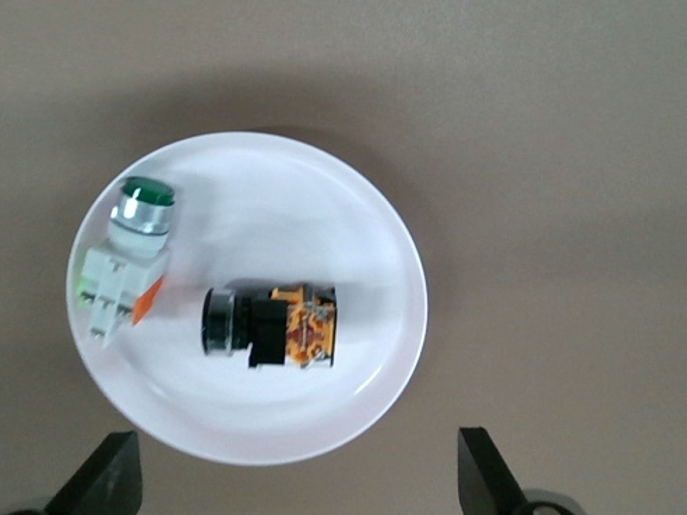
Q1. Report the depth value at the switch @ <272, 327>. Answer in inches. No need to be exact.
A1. 11 inches

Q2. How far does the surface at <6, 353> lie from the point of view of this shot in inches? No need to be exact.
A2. 12 inches

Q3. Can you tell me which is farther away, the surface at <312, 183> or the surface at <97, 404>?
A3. The surface at <97, 404>

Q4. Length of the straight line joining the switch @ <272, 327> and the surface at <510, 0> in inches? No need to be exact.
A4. 8 inches

